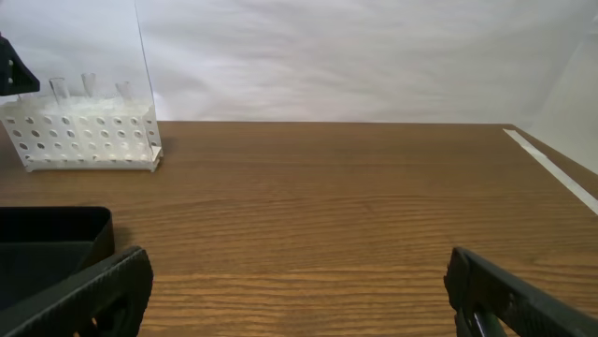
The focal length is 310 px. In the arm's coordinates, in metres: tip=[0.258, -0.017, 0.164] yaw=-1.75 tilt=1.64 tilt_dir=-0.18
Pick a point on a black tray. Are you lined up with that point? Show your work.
Black tray: pixel (57, 239)
Going straight down, the gripper lands: below the picture
Error right in the picture ≈ -0.261 m
Error up in the picture ≈ 0.154 m
Picture right, in the arm's axes = (cos(yaw), sin(yaw)) = (cos(-1.75), sin(-1.75)) = (-0.178, -0.984)
Picture up, in the arm's axes = (-sin(yaw), cos(yaw)) = (0.984, -0.178)
Move = error right × picture right + error up × picture up = -0.261 × (-0.178, -0.984) + 0.154 × (0.984, -0.178) = (0.198, 0.229) m
Target = tip + move = (0.258, -0.017) + (0.198, 0.229) = (0.456, 0.212) m
Distance to move = √(0.198² + 0.229²) = 0.303 m
Lined up (within 0.02 m)? 0.303 ≥ 0.02, so no
